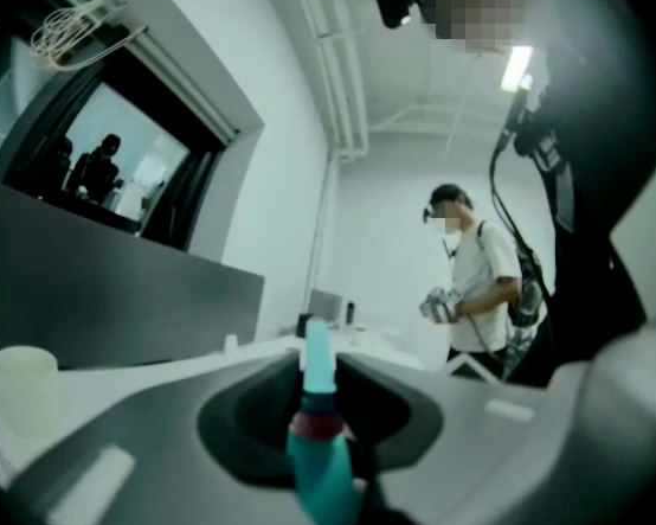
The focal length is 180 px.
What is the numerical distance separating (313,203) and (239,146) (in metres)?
0.894

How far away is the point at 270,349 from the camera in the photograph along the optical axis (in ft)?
1.888

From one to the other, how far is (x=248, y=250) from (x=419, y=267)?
1708 mm

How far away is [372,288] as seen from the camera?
6.168 feet

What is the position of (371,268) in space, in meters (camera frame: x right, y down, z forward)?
(0.472, 0.064, 1.922)

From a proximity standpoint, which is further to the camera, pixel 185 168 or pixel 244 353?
pixel 185 168

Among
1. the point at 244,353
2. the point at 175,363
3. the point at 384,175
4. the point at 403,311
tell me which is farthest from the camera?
the point at 384,175

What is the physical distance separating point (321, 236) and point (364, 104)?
53.31 inches

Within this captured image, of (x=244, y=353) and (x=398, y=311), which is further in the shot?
(x=398, y=311)

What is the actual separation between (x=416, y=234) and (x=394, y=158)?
1088 mm

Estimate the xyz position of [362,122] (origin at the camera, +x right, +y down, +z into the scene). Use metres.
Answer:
(0.378, -1.446, 1.568)

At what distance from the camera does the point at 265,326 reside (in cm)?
96.6

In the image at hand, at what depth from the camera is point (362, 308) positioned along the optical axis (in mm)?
1861

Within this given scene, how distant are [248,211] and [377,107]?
2.292 m

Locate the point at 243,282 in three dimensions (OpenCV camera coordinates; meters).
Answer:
(-0.242, 0.058, 0.475)

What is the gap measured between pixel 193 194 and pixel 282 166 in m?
0.534

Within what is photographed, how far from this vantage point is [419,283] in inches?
69.99

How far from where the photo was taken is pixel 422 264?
1.807 meters

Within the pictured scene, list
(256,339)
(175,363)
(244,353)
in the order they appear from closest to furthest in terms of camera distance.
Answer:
(175,363) < (244,353) < (256,339)

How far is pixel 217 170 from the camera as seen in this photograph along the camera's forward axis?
0.749m

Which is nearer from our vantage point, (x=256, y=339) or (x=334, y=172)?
(x=256, y=339)

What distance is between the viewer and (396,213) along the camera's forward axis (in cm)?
197.0

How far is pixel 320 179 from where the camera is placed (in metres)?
1.724
